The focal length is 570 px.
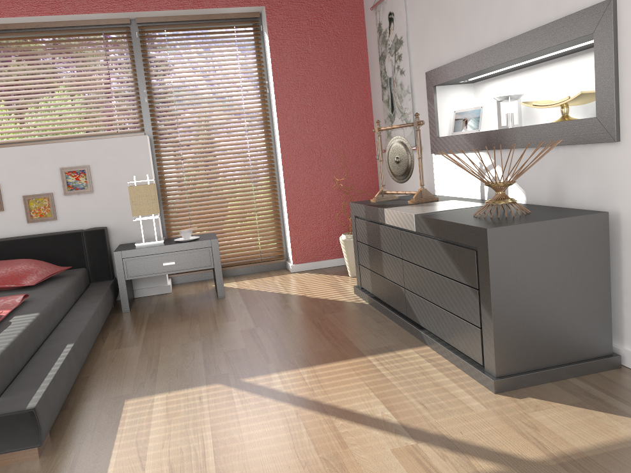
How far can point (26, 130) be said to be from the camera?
13.9 ft

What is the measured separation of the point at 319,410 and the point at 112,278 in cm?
250

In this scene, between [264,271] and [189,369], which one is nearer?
[189,369]

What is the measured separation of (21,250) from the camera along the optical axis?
154 inches

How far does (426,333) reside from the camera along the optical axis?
2660 mm

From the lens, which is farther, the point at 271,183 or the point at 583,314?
the point at 271,183

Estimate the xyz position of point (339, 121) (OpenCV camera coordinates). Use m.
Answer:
(0.20, -0.94, 4.60)

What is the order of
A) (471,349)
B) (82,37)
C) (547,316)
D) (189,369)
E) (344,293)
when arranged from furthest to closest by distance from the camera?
1. (82,37)
2. (344,293)
3. (189,369)
4. (471,349)
5. (547,316)

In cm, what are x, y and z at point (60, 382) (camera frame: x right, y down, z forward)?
(-100, 57, 221)

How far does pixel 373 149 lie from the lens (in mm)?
4694

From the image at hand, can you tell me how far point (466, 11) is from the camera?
303cm

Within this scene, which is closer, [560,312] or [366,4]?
[560,312]

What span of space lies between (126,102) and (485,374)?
11.4ft

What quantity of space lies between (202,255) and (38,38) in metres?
2.06

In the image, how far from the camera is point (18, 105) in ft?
13.9

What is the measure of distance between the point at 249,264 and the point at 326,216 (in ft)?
2.49

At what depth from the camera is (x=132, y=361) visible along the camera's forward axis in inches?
111

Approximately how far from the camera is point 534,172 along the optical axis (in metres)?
2.63

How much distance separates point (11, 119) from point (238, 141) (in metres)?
1.72

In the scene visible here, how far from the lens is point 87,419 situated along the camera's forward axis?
2.20 metres

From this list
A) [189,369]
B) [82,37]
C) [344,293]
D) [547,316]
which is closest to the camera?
[547,316]

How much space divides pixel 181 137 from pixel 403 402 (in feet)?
10.4

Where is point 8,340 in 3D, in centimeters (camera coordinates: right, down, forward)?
(-124, 42, 229)
